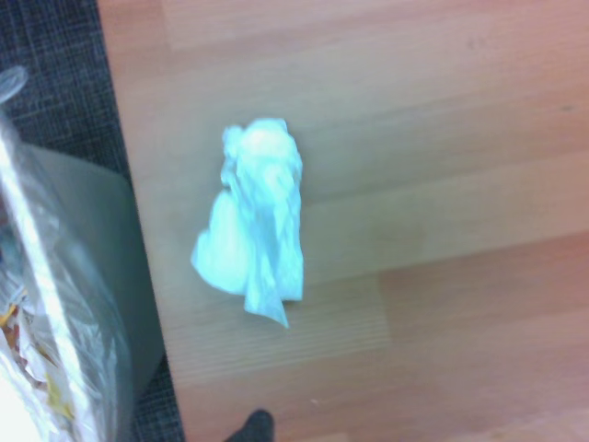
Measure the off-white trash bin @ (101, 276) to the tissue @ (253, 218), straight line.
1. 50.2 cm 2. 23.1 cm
2. 23.1 cm
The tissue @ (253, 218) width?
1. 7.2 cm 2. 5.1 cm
2. 5.1 cm
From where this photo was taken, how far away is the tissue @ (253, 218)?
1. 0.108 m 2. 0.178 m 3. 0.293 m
3. 0.293 m
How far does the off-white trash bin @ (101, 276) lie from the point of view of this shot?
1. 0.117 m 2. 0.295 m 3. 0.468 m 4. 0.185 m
3. 0.468 m
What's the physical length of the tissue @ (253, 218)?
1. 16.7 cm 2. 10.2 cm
2. 10.2 cm
